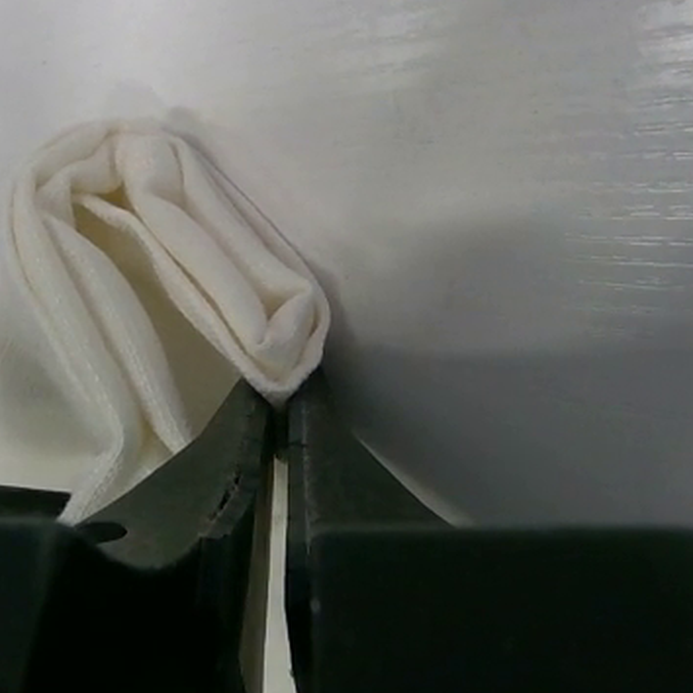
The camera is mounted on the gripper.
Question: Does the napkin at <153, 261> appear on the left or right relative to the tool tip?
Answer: left

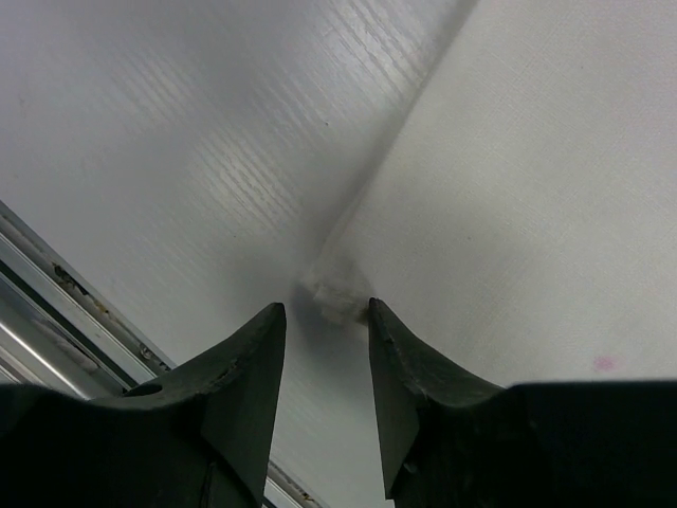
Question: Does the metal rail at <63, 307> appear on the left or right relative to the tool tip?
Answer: left

